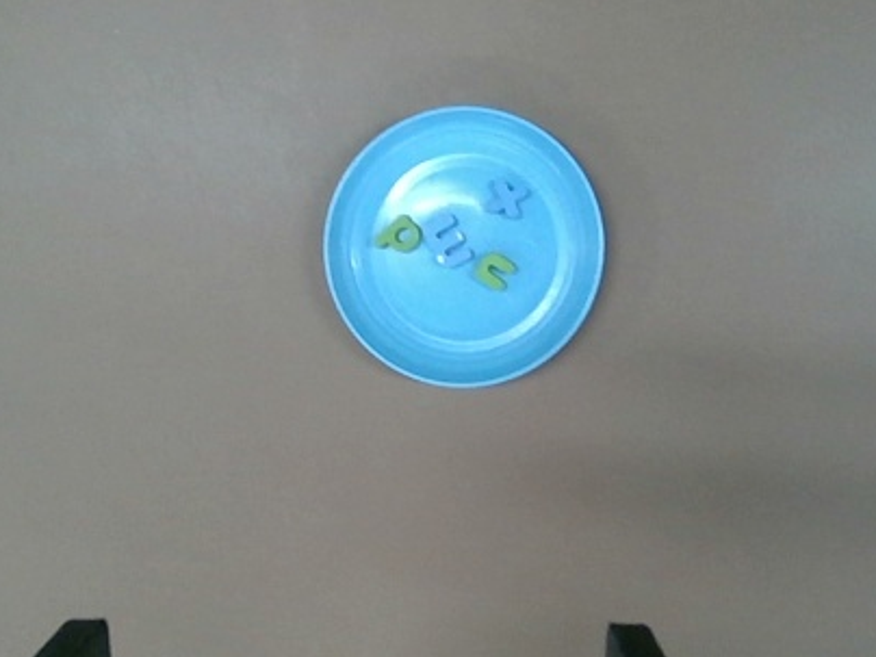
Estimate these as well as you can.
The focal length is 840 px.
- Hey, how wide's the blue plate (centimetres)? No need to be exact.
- 20 cm
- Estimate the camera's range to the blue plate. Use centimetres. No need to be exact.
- 61 cm
